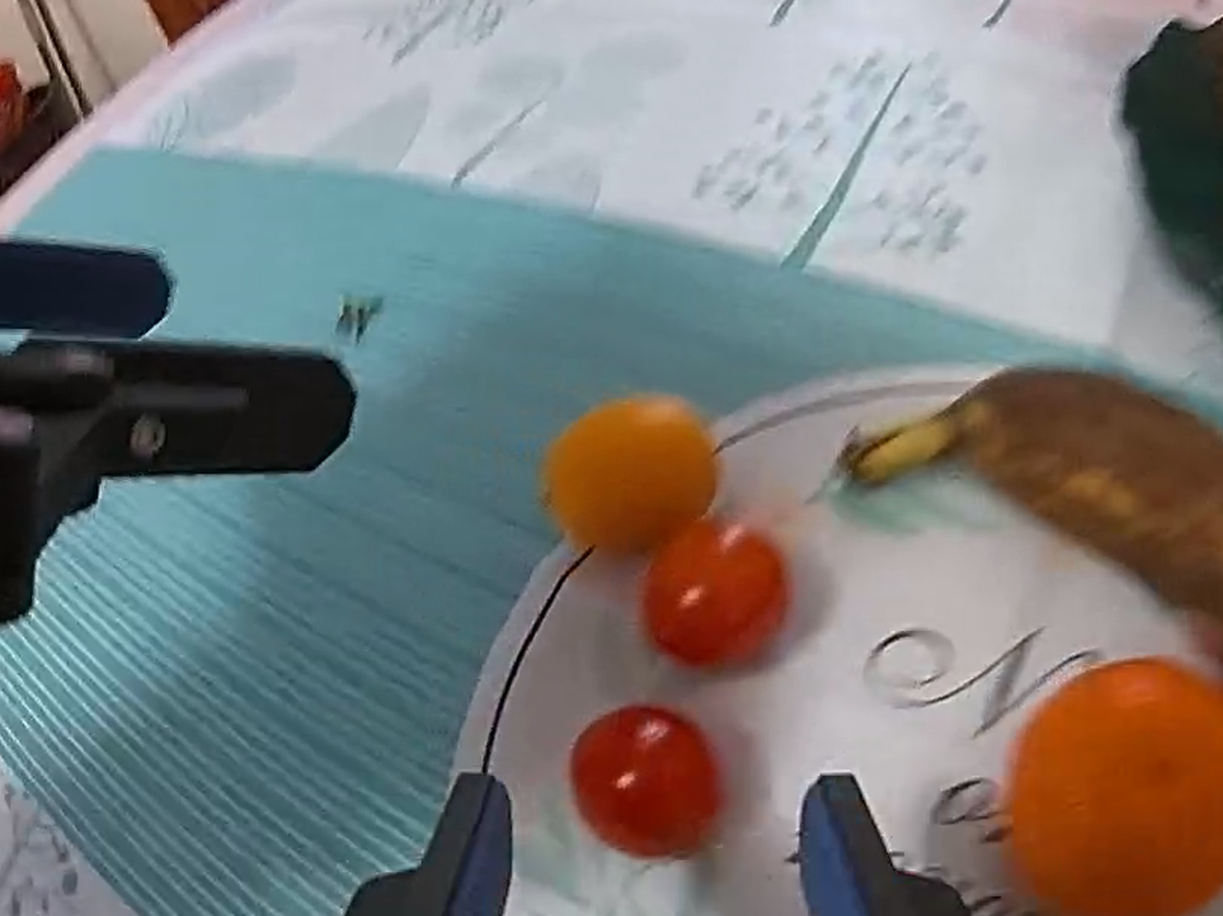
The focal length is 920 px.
Of the orange at (x=1142, y=776) and the red tomato at (x=637, y=770), the more compact one in real life is the red tomato.
In this photo, the way the red tomato at (x=637, y=770) must go, left or right, to reach the orange at (x=1142, y=776) is right.
